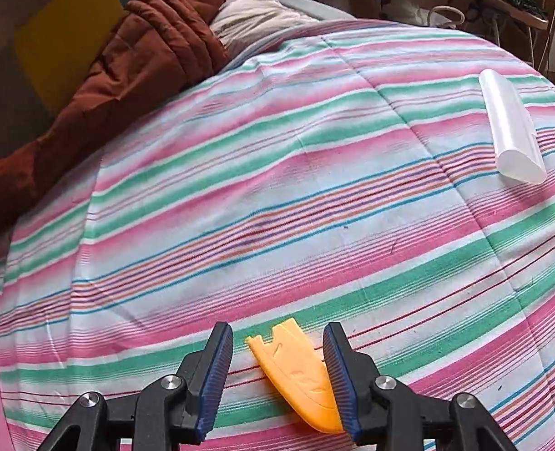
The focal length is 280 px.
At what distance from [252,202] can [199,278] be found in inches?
2.81

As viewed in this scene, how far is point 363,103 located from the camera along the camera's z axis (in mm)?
258

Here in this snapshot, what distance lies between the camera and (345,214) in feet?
0.649

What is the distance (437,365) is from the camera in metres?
0.129

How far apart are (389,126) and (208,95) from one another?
0.224 meters

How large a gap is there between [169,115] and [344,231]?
274 mm

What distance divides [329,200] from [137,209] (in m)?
0.181

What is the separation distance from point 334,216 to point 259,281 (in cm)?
7.1

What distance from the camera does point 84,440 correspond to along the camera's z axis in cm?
4.2

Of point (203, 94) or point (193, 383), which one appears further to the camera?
point (203, 94)

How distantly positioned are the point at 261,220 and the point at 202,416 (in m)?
0.156

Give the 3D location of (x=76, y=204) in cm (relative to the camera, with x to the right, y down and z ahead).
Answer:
(-25.0, -3.3, 28.3)

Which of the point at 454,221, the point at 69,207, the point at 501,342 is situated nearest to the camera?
the point at 501,342

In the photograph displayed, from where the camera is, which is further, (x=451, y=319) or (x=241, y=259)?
(x=241, y=259)

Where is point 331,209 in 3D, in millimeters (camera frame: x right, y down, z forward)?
(40, -12, 203)

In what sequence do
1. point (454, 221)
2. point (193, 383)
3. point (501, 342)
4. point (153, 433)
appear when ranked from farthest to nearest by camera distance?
1. point (454, 221)
2. point (501, 342)
3. point (193, 383)
4. point (153, 433)

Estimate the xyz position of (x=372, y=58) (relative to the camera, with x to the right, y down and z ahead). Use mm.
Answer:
(124, -224, 306)

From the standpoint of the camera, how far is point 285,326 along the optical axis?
14.9cm

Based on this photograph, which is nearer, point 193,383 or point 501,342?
point 193,383

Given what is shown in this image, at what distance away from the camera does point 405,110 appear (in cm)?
24.3

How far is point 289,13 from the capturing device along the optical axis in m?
0.413

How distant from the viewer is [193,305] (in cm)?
18.5

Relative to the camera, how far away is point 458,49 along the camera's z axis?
0.993 ft
